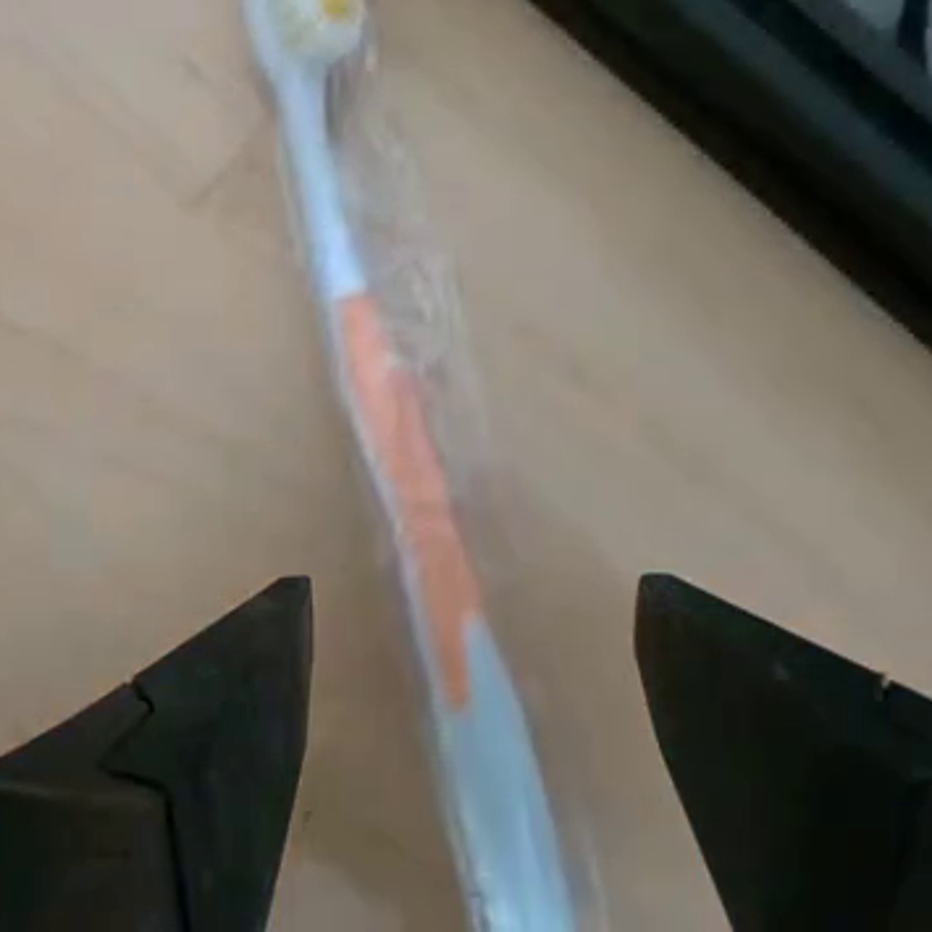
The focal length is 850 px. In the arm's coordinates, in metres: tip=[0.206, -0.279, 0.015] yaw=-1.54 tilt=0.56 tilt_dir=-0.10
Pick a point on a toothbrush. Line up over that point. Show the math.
Toothbrush: pixel (510, 896)
Going straight down, the gripper lands at: (458, 608)
Gap right in the picture: about 0.008 m
Gap up in the picture: about -0.039 m
Picture right, in the arm's axes = (cos(yaw), sin(yaw)) = (cos(-1.54), sin(-1.54)) = (0.031, -1.000)
Picture up, in the arm's axes = (-sin(yaw), cos(yaw)) = (1.000, 0.031)
Move = gap right * picture right + gap up * picture up = 0.008 * (0.031, -1.000) + (-0.039) * (1.000, 0.031) = (-0.039, -0.009) m
Goal = tip + move = (0.206, -0.279) + (-0.039, -0.009) = (0.167, -0.288) m
Length of the move = sqrt((-0.039)^2 + (-0.009)^2) = 0.040 m
Lined up already (within 0.02 m)? 0.040 >= 0.02, so no
